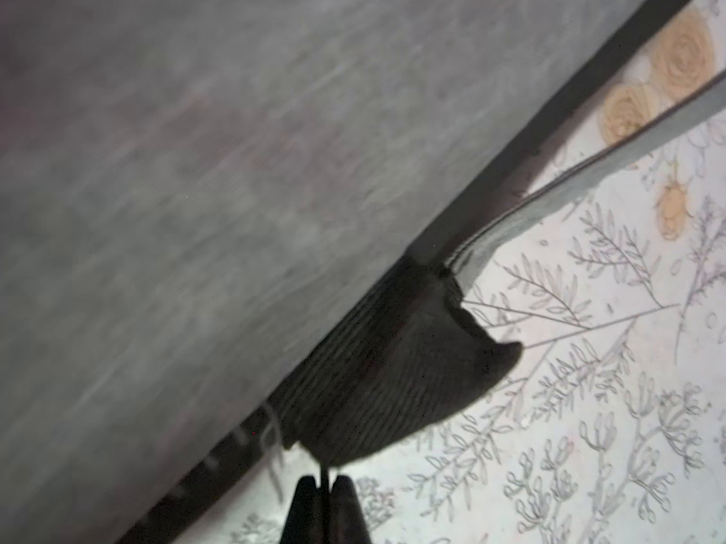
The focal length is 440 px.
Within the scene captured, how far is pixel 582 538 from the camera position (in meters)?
0.16

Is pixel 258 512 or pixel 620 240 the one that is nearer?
pixel 258 512

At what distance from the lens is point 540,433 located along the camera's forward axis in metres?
0.15

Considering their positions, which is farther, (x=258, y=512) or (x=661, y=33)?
(x=661, y=33)

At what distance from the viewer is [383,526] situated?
129 millimetres

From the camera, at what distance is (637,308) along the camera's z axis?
167 millimetres

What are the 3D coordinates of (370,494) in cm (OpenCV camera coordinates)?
(0.2, 5.7, 12.6)

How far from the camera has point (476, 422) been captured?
0.14 m

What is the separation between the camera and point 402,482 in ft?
0.43

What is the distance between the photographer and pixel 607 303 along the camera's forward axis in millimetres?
160

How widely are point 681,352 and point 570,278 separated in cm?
6.5

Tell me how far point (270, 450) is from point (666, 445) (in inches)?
6.07

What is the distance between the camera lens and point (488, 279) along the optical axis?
0.447ft

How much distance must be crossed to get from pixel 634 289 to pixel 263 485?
140 mm

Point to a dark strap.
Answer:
(395,379)

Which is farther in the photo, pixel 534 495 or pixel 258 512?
pixel 534 495

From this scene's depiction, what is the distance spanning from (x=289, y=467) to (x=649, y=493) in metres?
0.14

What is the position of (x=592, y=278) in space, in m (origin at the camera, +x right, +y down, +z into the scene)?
(0.077, 0.001, 0.156)
